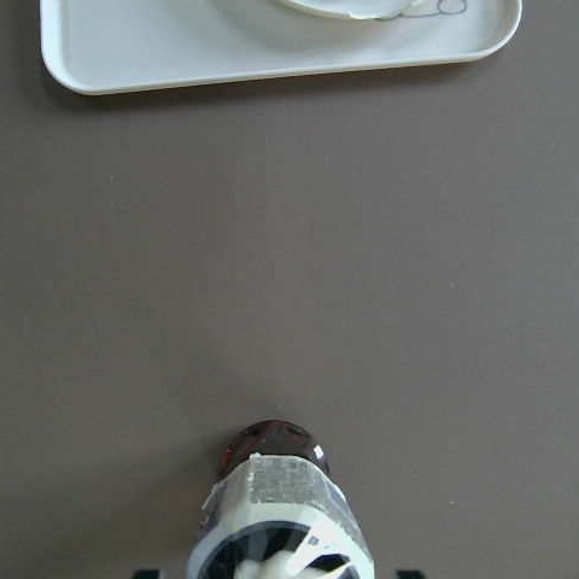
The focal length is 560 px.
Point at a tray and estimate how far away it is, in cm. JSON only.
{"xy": [104, 47], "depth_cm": 37.3}
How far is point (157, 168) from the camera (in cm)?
36.6
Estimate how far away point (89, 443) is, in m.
0.354
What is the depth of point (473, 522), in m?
0.335
